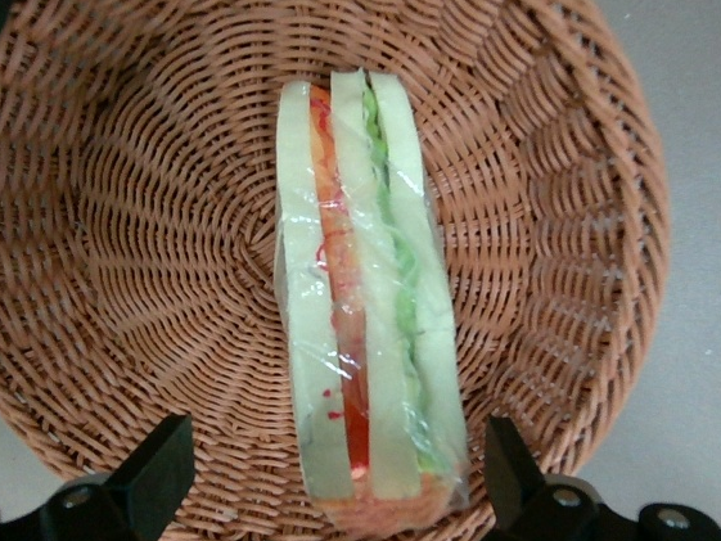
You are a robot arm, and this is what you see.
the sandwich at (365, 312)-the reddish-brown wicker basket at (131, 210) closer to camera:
The sandwich
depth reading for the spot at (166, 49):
21.9 centimeters
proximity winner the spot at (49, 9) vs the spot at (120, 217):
The spot at (49, 9)
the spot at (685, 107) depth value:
20.9 centimeters
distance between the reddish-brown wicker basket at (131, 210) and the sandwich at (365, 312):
15.2 centimeters
